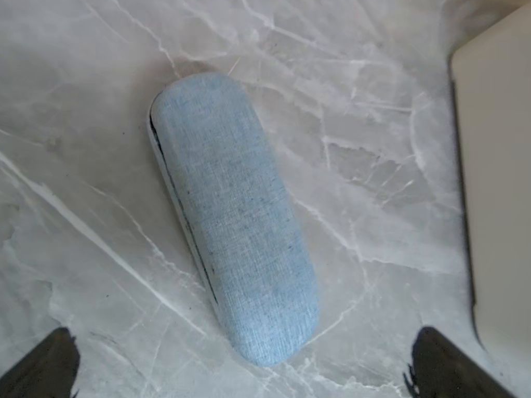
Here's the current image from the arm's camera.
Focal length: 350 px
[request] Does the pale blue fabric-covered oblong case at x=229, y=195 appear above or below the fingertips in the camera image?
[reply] Above.
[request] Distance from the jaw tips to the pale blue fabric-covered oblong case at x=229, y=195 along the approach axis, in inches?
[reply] 3.9 in.
